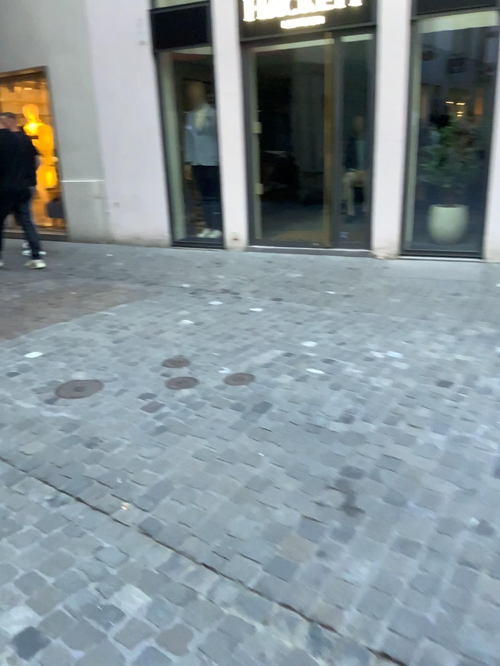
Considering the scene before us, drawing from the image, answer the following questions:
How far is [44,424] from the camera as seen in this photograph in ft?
8.95

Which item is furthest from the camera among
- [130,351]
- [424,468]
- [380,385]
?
[130,351]

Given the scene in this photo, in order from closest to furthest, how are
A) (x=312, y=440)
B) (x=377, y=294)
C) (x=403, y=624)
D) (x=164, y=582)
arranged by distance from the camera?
(x=403, y=624) < (x=164, y=582) < (x=312, y=440) < (x=377, y=294)

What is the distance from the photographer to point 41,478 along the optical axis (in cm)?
228

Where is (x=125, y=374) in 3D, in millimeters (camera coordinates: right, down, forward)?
(-725, 287, 3252)

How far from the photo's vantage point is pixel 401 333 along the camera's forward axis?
148 inches

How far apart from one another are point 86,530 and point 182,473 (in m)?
0.45

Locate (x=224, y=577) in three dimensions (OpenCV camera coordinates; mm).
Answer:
(-78, 793, 1748)

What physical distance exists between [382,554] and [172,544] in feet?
2.31

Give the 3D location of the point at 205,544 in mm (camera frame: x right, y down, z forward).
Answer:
(-147, 743, 1893)

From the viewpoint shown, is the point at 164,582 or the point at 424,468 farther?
the point at 424,468

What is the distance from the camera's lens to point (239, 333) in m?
3.85

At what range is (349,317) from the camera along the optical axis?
163 inches

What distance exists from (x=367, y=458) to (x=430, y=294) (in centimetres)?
275

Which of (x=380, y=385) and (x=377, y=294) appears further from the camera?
(x=377, y=294)

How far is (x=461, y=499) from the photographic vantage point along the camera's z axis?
204cm

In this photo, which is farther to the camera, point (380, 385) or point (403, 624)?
point (380, 385)

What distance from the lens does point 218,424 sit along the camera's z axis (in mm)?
2652

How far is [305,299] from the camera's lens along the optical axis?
183 inches

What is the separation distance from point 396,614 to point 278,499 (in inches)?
24.8

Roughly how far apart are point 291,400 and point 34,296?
3089 mm

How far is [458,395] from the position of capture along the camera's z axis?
2.86 m

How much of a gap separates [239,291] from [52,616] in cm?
357
